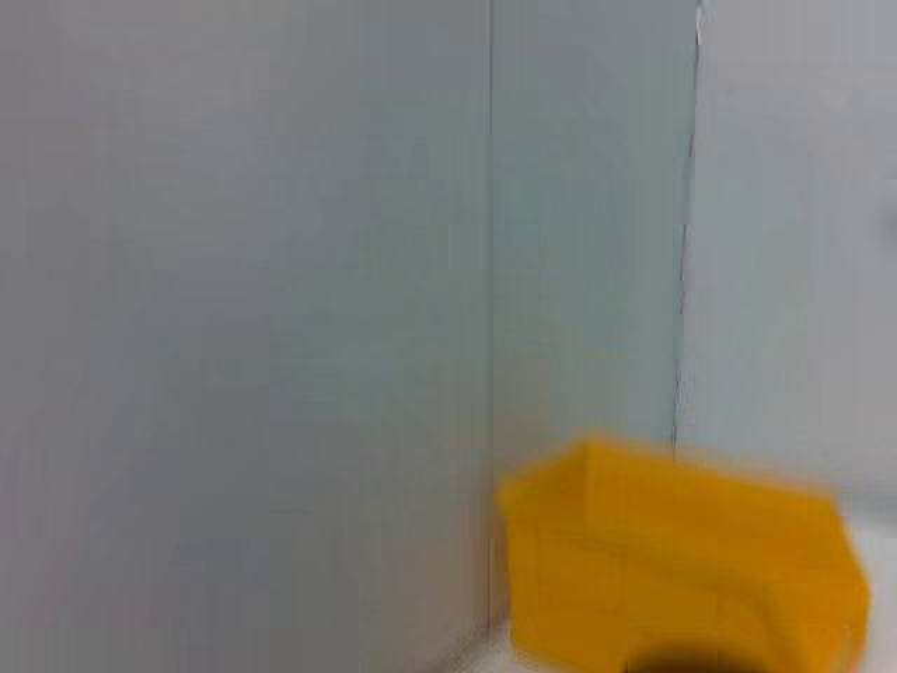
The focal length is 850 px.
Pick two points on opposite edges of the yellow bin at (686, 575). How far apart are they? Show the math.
True span ~ 23.7 cm
Edges: (508, 555), (857, 555)
Span in the image = 857 - 508 = 349 px
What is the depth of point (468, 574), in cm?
62.0
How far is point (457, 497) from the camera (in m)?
0.594
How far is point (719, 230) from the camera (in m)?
0.905
